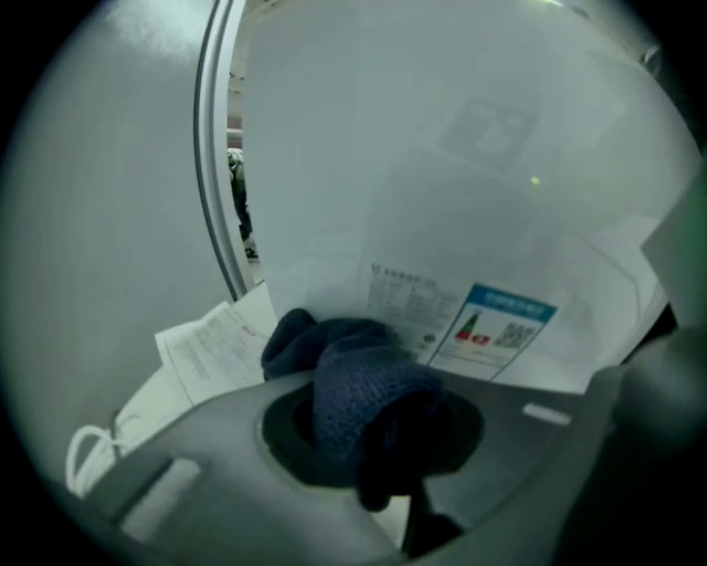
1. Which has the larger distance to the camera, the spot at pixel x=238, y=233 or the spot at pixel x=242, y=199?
the spot at pixel x=242, y=199
